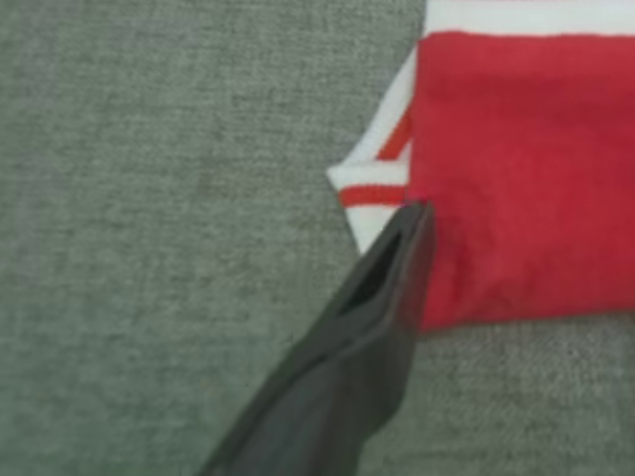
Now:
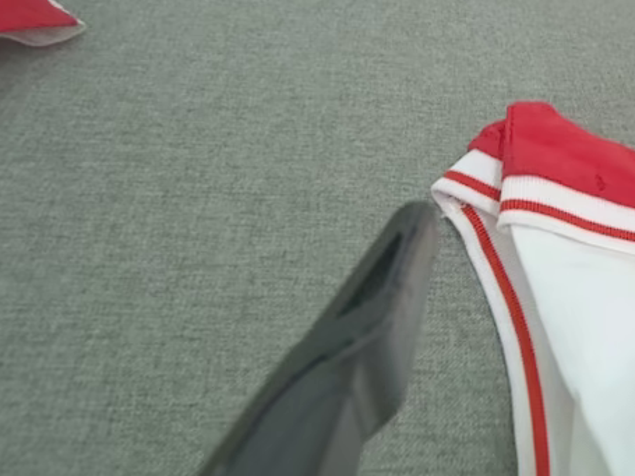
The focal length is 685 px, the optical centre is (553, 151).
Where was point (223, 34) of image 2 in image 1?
out of view
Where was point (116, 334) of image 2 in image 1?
out of view
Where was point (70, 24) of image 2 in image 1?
out of view
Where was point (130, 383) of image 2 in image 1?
[14, 295]
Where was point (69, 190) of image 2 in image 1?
out of view
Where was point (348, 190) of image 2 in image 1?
[370, 1]
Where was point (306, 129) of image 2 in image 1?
out of view
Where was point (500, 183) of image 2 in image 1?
moved
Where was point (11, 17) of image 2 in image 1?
out of view
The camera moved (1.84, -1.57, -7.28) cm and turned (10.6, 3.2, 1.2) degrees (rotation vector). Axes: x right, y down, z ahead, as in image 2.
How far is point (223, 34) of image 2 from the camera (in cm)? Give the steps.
In image 1: out of view, so can't triangulate
Depth by eye ≈ 26.2 cm
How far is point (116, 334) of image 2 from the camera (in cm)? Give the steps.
In image 1: out of view, so can't triangulate
Depth by eye ≈ 16.3 cm
